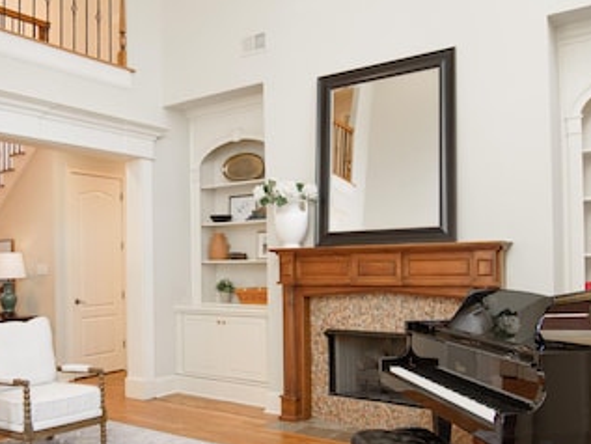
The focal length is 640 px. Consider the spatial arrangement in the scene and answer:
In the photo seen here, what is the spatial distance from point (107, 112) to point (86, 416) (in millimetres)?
2911

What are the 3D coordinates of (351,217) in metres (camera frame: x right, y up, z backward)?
(0.43, 0.03, -5.35)

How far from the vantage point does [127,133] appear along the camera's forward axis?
19.9 ft

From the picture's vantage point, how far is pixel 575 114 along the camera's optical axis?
488 cm

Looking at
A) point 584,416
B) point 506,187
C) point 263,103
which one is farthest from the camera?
point 263,103

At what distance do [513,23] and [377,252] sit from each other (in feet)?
6.02

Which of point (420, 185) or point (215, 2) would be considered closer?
point (420, 185)

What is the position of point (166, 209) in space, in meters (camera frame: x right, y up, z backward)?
(-1.33, 0.12, -6.42)

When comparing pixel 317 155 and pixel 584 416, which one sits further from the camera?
pixel 317 155

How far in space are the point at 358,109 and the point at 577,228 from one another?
1.81 m

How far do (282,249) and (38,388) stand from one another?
7.56ft

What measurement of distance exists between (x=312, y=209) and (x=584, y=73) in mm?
2152

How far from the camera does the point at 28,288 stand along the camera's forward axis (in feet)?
24.2

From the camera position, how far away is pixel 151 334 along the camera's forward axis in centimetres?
618

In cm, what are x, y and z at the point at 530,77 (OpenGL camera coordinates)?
(155, 97, -475)

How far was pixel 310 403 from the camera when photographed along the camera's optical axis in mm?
5448

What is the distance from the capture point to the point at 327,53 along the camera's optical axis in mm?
5595

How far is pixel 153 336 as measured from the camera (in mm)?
6198

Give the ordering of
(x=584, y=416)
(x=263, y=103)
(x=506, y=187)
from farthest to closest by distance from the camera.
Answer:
1. (x=263, y=103)
2. (x=506, y=187)
3. (x=584, y=416)

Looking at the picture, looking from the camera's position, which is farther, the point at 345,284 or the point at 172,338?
the point at 172,338

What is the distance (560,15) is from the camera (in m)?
4.74

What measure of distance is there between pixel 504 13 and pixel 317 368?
3.00m

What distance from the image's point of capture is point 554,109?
4.81 meters
